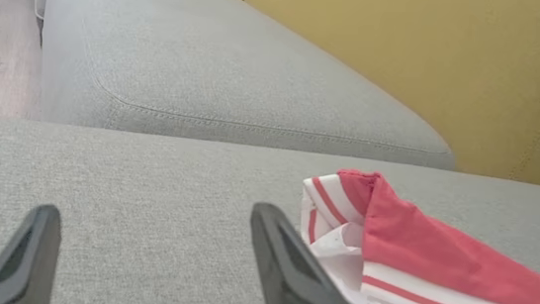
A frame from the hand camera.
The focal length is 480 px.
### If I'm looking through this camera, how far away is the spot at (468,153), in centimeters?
82.0

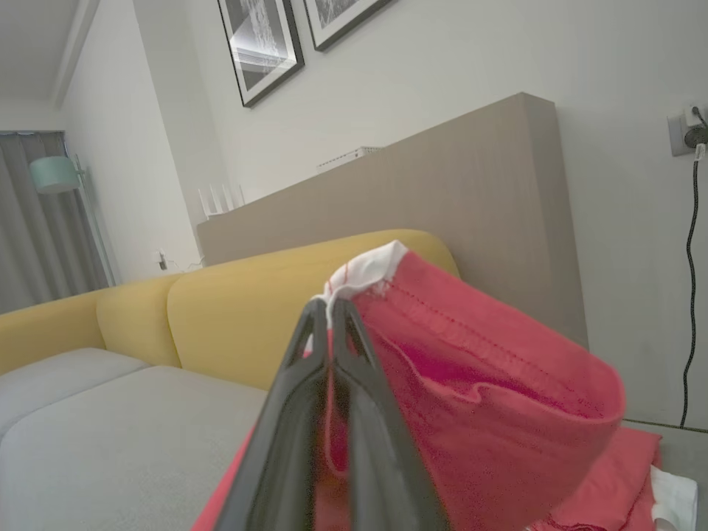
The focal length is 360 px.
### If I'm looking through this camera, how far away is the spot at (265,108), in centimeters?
159.0

